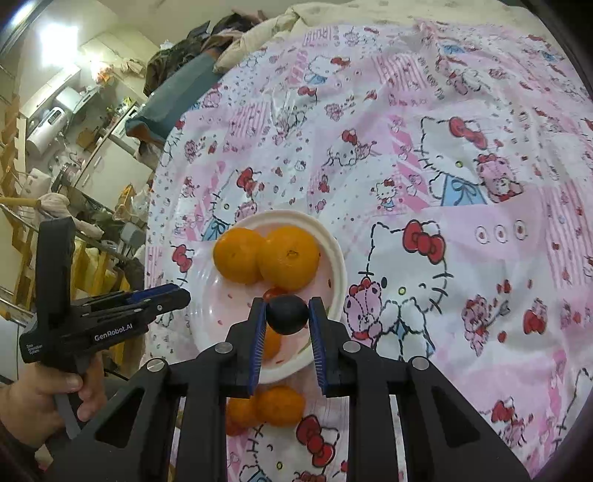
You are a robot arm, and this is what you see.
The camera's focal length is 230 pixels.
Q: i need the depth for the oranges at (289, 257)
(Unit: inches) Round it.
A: Approximately 8 in.
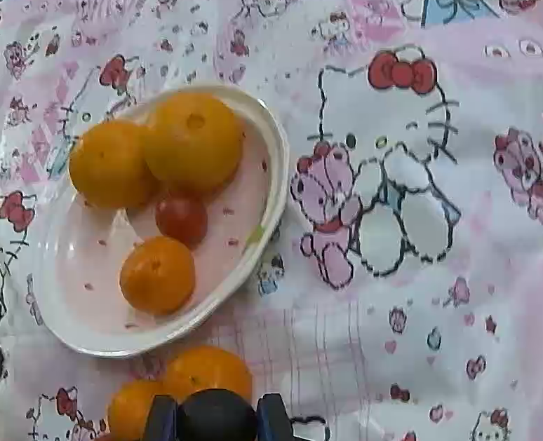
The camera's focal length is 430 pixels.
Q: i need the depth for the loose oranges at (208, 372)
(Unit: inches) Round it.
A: Approximately 7 in.
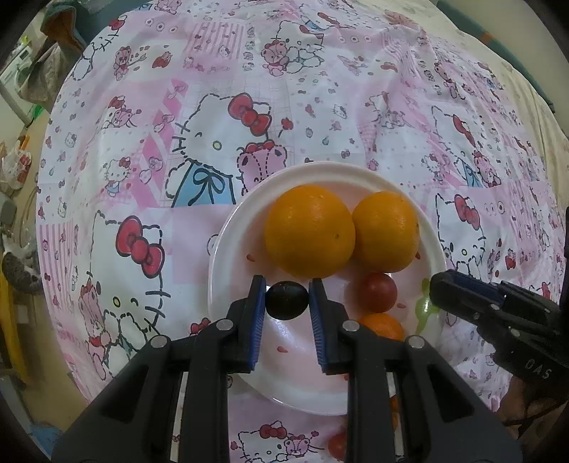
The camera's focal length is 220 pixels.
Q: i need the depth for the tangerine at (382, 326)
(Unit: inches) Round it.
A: Approximately 5 in.
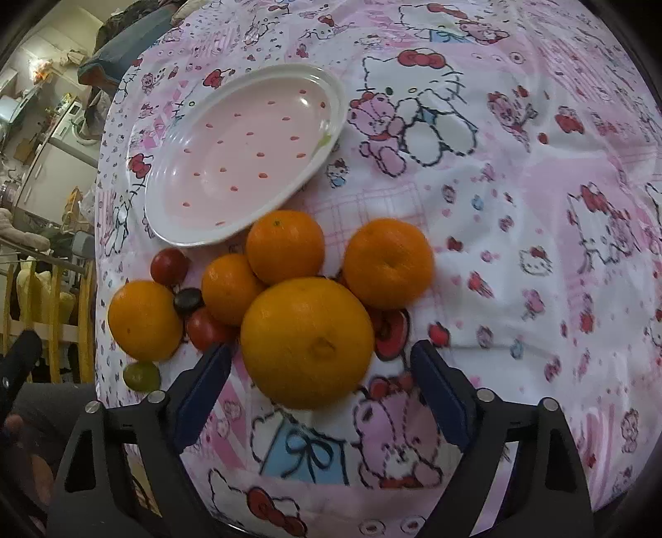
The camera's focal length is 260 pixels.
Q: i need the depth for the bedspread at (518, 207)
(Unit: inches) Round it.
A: Approximately 4 in.
